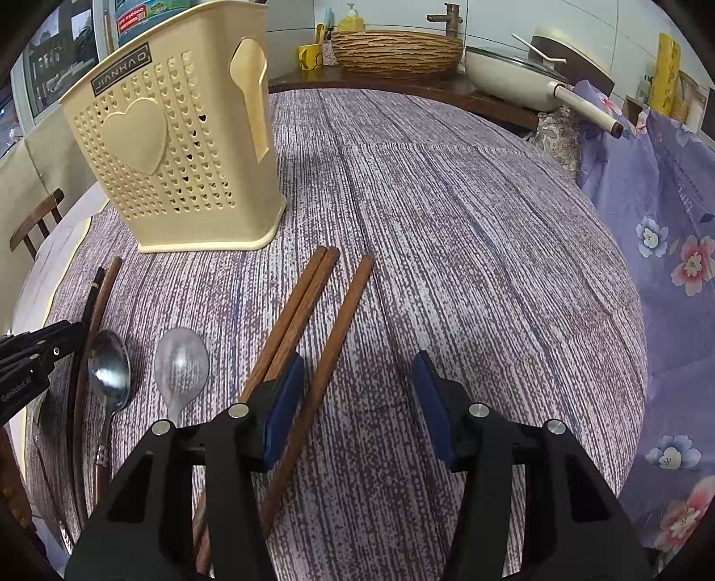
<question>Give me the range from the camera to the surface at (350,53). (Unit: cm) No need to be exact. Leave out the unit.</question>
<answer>52</answer>
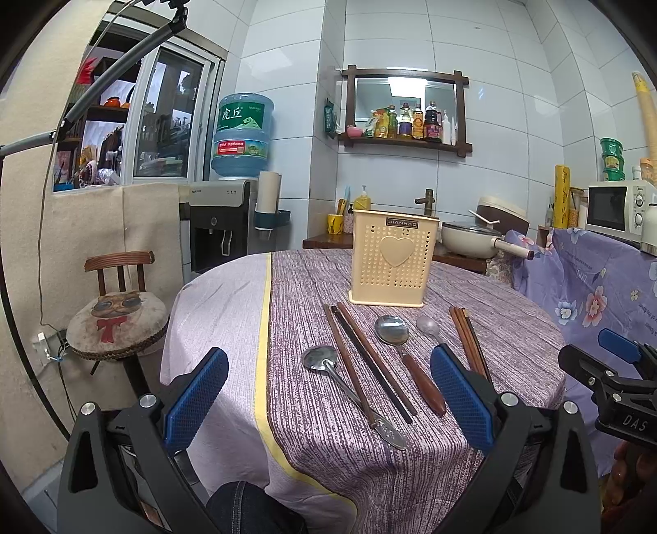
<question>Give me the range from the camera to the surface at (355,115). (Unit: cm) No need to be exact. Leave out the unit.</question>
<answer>130</answer>
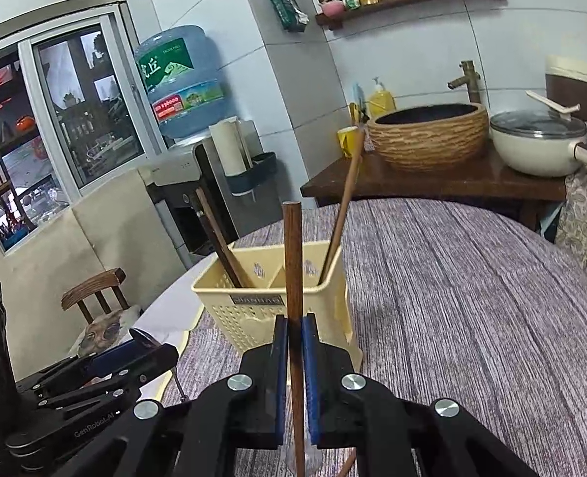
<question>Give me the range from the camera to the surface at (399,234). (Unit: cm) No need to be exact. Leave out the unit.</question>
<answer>55</answer>
